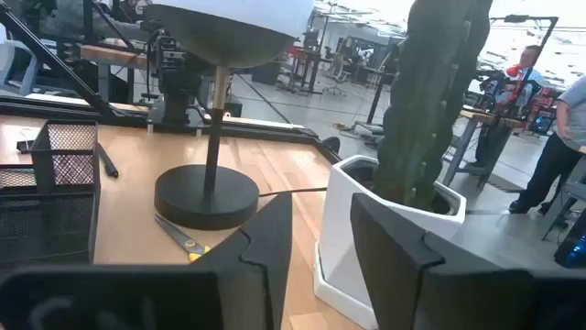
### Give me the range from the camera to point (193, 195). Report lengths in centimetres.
About 41.5 cm from the camera.

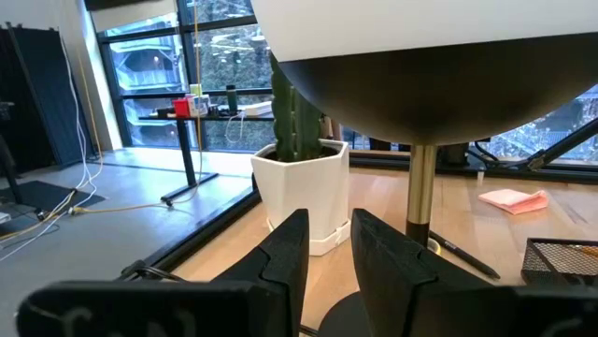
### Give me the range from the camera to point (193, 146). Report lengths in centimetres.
About 373.9 cm from the camera.

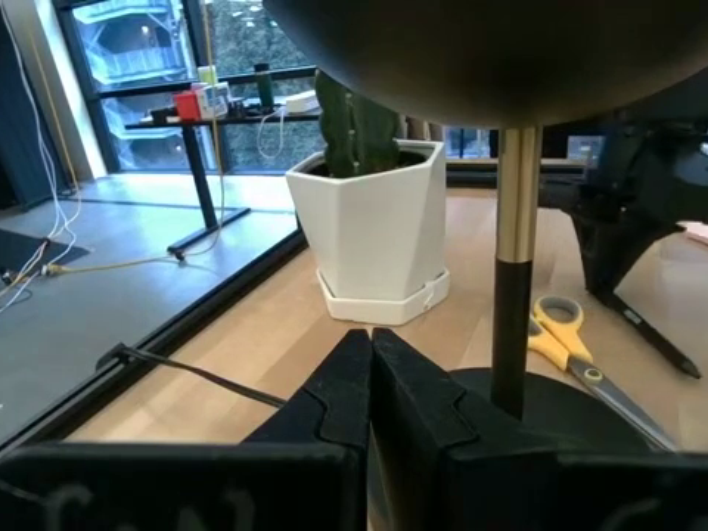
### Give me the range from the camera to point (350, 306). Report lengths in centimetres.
About 44.0 cm from the camera.

